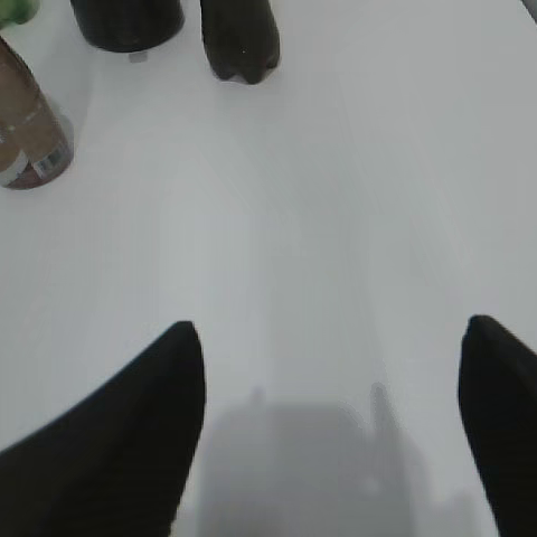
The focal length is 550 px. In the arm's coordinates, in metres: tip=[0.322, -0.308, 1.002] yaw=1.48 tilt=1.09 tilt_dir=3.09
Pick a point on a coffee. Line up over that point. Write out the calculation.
Coffee: pixel (19, 118)
Going straight down, the gripper lands at: (356, 524)
Error right in the image ≈ -0.190 m
Error up in the image ≈ 0.212 m
Image right, in the arm's axes = (cos(yaw), sin(yaw)) = (cos(1.48), sin(1.48)) = (0.091, 0.996)
Image up, in the arm's axes = (-sin(yaw), cos(yaw)) = (-0.996, 0.091)
Move = error right × image right + error up × image up = -0.190 × (0.091, 0.996) + 0.212 × (-0.996, 0.091) = (-0.228, -0.170) m
Goal = tip + move = (0.322, -0.308) + (-0.228, -0.170) = (0.094, -0.478) m
Length of the move = √((-0.228)² + (-0.170)²) = 0.284 m
Lined up to begin with (within 0.02 m)? 0.284 ≥ 0.02, so no
